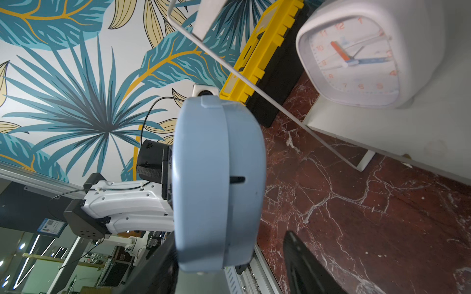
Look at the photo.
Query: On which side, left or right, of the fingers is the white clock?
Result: My answer: right.
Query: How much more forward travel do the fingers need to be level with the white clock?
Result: Approximately 8.1 centimeters.
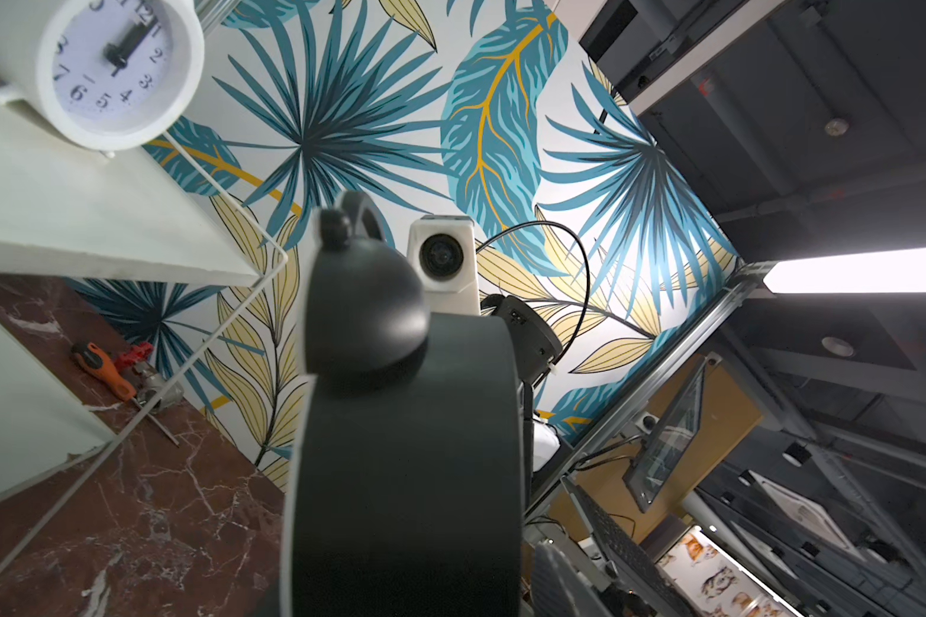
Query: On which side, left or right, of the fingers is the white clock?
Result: My answer: left.
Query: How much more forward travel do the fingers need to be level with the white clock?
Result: Approximately 16.4 centimeters.
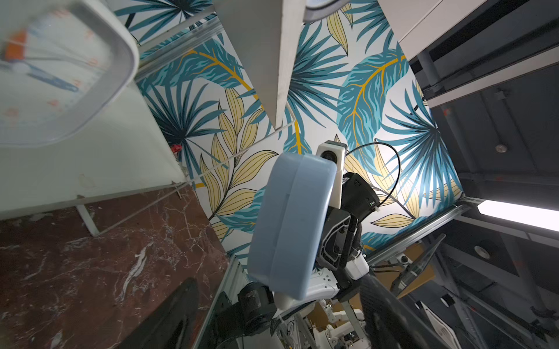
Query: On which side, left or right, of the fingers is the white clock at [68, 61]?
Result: My answer: left.
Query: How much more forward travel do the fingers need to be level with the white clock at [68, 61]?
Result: Approximately 5.7 centimeters.
